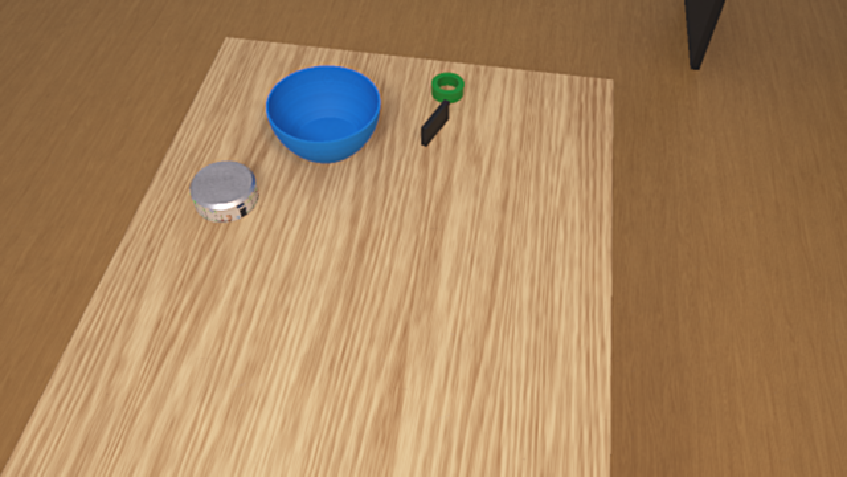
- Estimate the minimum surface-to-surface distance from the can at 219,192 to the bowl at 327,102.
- 5 centimeters
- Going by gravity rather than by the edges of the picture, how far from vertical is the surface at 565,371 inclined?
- 90 degrees
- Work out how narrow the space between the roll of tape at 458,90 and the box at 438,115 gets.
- 3 centimeters
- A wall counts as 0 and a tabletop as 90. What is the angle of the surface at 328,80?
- 13 degrees
